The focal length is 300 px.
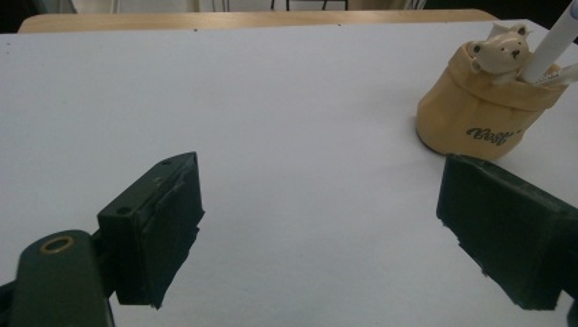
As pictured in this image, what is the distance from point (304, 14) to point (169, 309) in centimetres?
47.6

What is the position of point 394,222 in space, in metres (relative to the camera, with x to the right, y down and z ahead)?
(0.073, 0.041, 0.203)

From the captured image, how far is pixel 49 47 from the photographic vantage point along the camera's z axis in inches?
11.71

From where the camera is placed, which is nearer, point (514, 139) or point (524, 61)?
point (524, 61)

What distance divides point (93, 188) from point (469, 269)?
0.246 metres

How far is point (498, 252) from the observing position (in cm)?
7.7

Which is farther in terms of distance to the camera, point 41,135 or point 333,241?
point 41,135

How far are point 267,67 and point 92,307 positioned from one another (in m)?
0.304

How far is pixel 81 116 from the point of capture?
0.768 ft

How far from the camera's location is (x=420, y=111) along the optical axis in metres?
0.264

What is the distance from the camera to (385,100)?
307 millimetres

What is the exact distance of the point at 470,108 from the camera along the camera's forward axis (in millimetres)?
222

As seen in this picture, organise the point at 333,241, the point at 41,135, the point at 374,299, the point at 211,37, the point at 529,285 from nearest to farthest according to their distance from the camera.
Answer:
1. the point at 529,285
2. the point at 374,299
3. the point at 333,241
4. the point at 41,135
5. the point at 211,37

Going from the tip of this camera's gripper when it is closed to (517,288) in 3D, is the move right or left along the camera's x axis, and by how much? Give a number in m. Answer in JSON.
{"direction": "right", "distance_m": 0.045}

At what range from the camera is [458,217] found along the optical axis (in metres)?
0.091

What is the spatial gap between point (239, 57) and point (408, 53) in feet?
0.732

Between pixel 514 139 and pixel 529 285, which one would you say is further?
pixel 514 139

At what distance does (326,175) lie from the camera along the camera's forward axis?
225 mm

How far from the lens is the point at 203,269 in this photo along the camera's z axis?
0.537 ft

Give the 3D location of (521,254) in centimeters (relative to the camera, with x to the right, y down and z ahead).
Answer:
(5.5, 2.2, 7.0)

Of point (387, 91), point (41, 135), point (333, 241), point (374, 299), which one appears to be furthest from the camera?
point (387, 91)

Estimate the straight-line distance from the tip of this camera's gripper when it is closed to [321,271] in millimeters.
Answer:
87

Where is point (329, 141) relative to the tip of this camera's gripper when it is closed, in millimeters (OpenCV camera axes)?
(24, -21, 141)

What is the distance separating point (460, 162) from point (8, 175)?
25.2 cm

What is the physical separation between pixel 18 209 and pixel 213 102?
155mm

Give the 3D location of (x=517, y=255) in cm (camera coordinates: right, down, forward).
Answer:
(5.5, 2.2, 7.1)

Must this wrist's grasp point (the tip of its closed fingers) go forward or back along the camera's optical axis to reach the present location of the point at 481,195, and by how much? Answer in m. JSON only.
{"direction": "back", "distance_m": 0.030}
